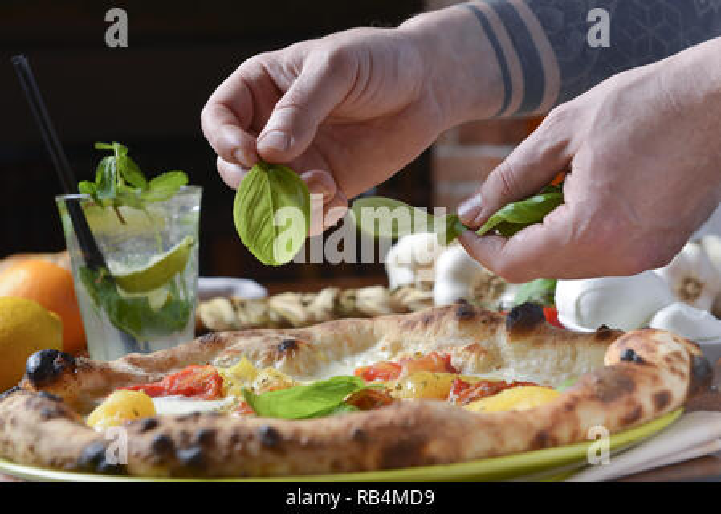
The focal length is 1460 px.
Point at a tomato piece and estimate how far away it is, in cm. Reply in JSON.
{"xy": [187, 384], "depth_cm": 72.4}
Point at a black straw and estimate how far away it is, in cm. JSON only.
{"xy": [58, 163], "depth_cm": 93.8}
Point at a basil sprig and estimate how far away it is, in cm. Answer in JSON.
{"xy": [450, 224], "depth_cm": 77.5}
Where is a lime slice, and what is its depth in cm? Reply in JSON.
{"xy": [156, 269], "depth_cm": 89.5}
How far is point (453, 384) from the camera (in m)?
0.696
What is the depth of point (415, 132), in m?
0.925
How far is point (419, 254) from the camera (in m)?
1.119
